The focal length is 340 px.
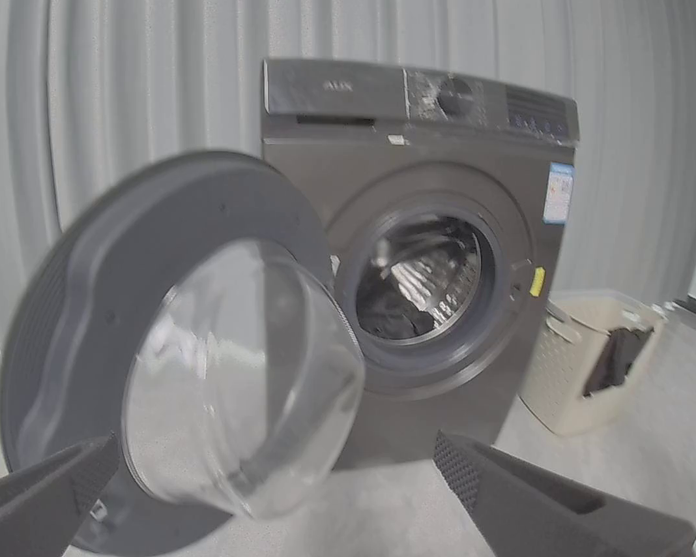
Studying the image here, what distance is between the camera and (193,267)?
0.815ft

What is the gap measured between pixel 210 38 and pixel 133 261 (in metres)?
0.945

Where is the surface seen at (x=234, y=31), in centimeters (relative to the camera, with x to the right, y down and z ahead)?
(-29.3, -71.3, 79.3)

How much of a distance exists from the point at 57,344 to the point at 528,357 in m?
0.851

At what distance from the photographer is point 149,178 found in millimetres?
209

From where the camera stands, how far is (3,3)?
492mm

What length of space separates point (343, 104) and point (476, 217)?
305mm

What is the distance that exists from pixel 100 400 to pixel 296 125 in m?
0.432

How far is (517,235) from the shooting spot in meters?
0.634

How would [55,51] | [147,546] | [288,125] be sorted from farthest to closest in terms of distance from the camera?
[55,51] > [288,125] > [147,546]

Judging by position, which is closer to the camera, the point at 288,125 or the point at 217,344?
the point at 217,344

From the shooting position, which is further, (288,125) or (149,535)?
(288,125)

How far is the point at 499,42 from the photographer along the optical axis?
3.541 ft

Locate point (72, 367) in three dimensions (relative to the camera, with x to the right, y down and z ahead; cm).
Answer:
(-16.9, 5.9, 16.3)

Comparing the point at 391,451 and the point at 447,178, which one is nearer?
the point at 447,178

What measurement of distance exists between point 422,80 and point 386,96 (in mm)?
71

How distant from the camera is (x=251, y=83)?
2.837 feet

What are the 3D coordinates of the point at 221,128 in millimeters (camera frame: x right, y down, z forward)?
(-357, -443, 888)

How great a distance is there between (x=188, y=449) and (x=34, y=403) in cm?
11.8

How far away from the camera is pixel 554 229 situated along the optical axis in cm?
64.6

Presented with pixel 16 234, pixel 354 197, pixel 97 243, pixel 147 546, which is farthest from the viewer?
pixel 16 234

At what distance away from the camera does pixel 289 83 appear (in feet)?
1.448

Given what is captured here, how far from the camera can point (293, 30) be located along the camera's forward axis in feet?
2.782
